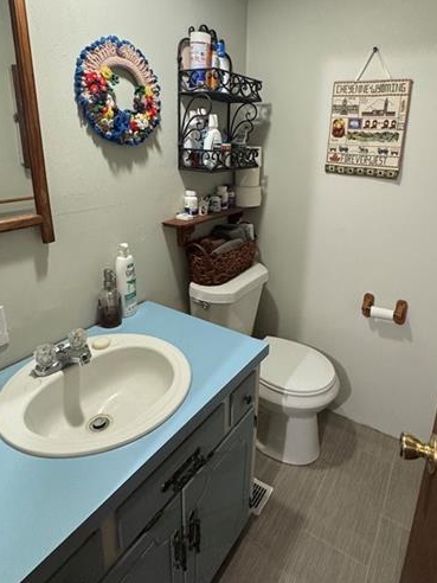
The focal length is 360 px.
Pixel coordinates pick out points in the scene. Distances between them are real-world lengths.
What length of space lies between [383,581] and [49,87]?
1.98m

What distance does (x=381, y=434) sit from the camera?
6.46 feet

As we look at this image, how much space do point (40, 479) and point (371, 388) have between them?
1.60 metres

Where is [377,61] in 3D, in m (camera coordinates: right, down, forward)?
(0.67, -0.98, 1.36)

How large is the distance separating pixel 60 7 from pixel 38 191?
528 mm

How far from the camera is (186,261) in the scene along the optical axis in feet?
5.47

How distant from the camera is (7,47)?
2.90 ft

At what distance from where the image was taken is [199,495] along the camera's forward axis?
1108 mm

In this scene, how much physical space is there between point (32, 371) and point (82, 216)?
49cm

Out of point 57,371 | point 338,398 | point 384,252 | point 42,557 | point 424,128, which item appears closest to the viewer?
point 42,557

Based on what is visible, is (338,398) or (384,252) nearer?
(384,252)

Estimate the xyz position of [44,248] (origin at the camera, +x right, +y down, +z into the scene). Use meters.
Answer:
(-0.53, -0.14, 1.13)

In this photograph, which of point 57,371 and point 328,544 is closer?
point 57,371

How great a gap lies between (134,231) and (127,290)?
0.23 m

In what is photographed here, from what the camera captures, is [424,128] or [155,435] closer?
[155,435]

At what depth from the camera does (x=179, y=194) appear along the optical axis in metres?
1.52

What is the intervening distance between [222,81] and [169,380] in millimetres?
1151

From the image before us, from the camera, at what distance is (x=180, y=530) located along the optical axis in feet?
3.49

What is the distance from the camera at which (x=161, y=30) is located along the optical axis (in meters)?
1.22

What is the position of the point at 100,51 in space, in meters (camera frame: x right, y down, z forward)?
(-0.37, -0.75, 1.05)

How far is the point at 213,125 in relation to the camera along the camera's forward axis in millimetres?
1419

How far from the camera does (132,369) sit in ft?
4.07

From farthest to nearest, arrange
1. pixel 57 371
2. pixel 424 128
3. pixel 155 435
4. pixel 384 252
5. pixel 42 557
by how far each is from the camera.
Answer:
pixel 384 252 → pixel 424 128 → pixel 57 371 → pixel 155 435 → pixel 42 557
